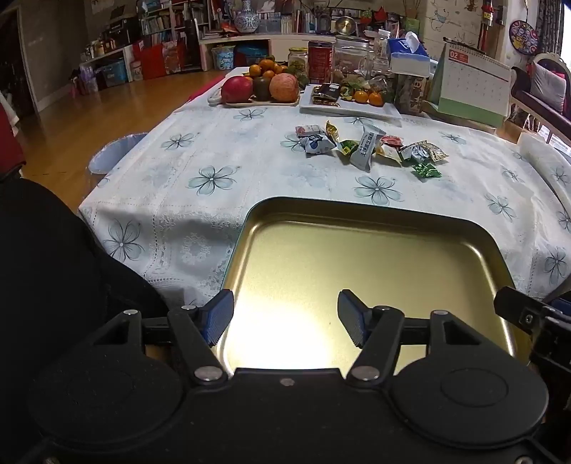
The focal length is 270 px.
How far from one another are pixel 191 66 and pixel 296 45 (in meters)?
1.136

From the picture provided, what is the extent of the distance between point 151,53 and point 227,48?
0.947m

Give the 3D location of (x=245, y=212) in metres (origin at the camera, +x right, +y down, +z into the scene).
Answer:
(-0.055, -0.027, 0.339)

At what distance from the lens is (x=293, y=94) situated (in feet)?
1.986

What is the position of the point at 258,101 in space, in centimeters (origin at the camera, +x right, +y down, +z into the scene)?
(-7.9, -34.4, 63.6)

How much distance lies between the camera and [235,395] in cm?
5.3

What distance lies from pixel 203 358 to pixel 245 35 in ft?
8.982

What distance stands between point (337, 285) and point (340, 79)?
716 mm

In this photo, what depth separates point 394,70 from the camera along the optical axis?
0.521m

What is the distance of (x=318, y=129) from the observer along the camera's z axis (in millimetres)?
491

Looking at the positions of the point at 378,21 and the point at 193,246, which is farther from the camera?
the point at 378,21

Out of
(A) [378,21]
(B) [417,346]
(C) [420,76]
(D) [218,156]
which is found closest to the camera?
(B) [417,346]

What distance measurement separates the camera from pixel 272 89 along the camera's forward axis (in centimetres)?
59.8

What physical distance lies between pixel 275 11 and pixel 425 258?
297.4 centimetres

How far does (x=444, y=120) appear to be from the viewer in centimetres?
63.4

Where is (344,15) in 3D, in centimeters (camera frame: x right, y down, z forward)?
(60.3, -232.1, 208.3)

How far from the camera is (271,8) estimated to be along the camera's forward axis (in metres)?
2.052

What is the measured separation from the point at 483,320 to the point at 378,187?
240 millimetres

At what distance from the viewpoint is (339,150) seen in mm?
454

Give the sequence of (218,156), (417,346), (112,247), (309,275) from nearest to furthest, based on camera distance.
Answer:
(417,346) → (309,275) → (112,247) → (218,156)

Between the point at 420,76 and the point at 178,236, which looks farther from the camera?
the point at 420,76

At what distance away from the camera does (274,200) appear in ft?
0.982

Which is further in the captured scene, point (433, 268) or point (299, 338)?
point (433, 268)
